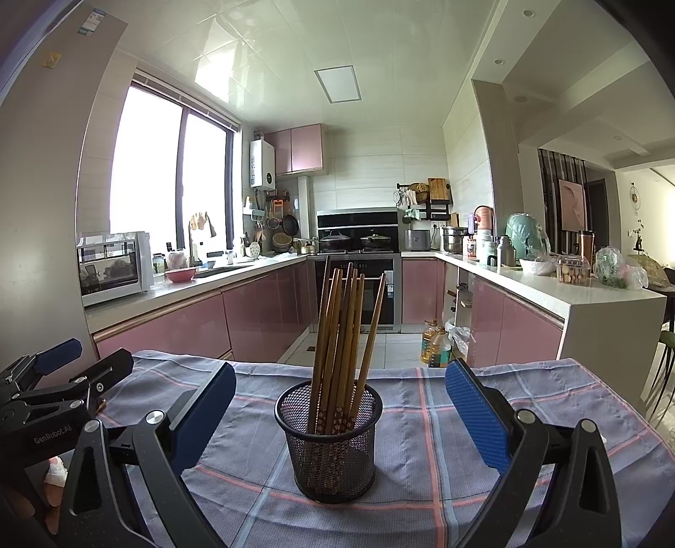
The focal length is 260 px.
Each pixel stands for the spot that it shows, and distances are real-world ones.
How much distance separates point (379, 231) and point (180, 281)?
206.0 centimetres

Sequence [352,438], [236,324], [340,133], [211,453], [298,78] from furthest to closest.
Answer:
[340,133] > [298,78] > [236,324] > [211,453] > [352,438]

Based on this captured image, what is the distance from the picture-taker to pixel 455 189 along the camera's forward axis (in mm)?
2412

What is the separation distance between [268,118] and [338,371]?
2.81 m

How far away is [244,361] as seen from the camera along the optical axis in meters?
1.37

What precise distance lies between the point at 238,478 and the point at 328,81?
2378mm

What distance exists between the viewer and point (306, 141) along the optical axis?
251.8 centimetres

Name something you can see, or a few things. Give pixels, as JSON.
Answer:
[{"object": "mesh holder", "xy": [331, 447]}]

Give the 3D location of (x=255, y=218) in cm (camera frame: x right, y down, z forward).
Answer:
(-84.9, -75.2, 246.9)

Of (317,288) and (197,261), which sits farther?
(317,288)

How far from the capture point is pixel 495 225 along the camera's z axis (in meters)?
1.51

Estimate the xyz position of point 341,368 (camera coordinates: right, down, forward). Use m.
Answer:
(0.002, 0.071, 0.233)

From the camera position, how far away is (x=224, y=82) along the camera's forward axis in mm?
1384

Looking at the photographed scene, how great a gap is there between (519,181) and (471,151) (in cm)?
55.0

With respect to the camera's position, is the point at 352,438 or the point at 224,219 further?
the point at 224,219

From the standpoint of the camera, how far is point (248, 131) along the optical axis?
2.25 meters

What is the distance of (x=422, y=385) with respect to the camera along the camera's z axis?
14.07 inches

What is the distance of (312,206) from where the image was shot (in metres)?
2.93
